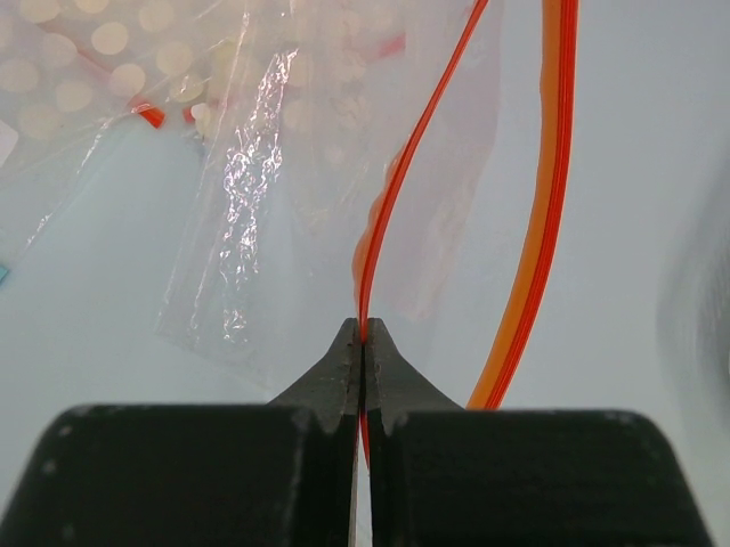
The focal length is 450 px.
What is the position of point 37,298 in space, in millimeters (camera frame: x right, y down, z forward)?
(-240, 23, 325)

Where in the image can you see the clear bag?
(285, 228)

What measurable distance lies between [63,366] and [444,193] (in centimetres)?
30.8

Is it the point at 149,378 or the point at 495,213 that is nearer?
the point at 149,378

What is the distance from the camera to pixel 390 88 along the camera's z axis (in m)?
0.372

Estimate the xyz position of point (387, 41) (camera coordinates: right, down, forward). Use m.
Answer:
(0.020, -0.192, 0.380)

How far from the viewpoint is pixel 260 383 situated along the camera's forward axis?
1.037ft

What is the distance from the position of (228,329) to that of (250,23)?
0.252 m

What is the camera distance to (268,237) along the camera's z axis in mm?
342

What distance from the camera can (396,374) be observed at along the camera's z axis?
0.096 m

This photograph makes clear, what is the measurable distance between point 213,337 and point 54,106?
0.223m

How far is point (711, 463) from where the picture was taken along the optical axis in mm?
311

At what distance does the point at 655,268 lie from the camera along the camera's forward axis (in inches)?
13.54

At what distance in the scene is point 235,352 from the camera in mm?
321

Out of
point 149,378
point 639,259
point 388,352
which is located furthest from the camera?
point 639,259

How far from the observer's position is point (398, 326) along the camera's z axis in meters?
0.326

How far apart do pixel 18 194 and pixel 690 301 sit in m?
0.521

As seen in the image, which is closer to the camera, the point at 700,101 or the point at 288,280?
the point at 288,280
